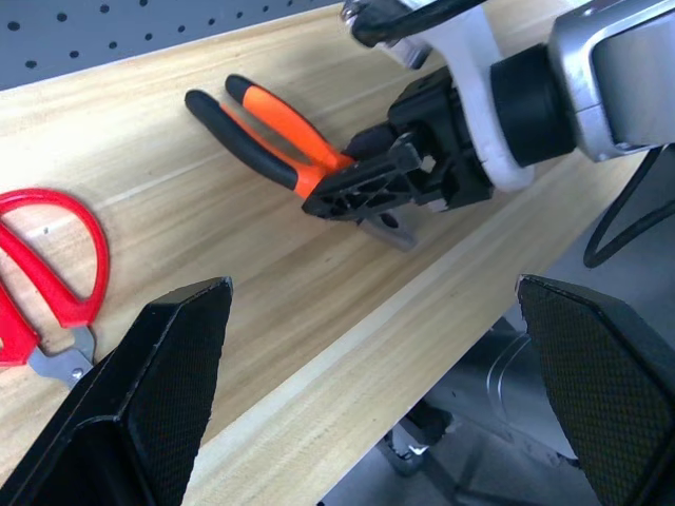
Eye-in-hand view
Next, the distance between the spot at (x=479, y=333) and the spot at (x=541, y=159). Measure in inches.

5.0

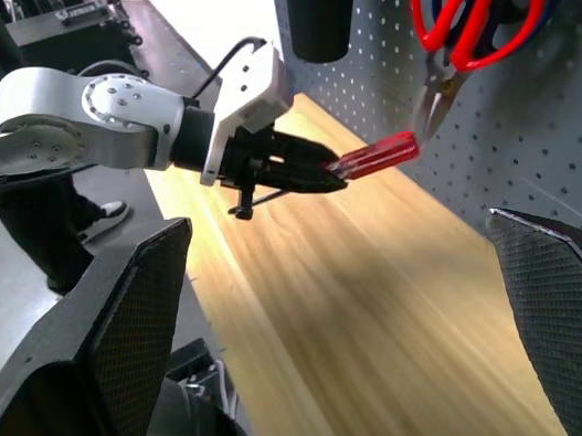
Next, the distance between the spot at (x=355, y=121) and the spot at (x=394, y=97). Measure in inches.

5.0

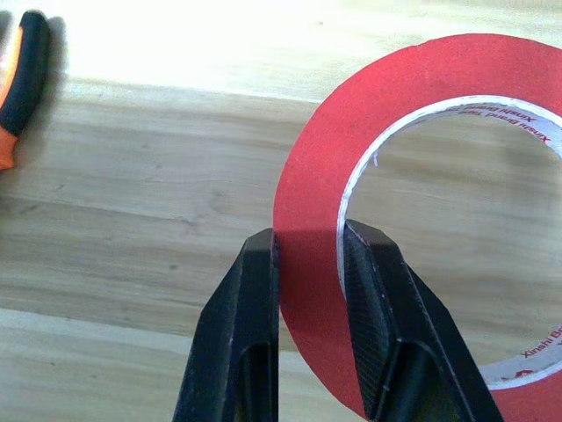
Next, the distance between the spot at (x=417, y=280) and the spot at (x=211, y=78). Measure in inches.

5.5

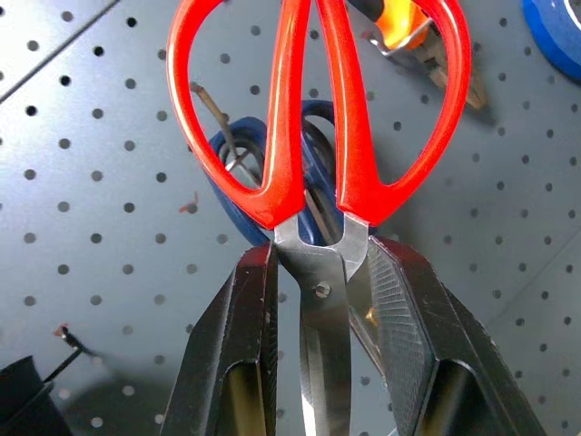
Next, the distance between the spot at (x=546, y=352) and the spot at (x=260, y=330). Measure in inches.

11.0

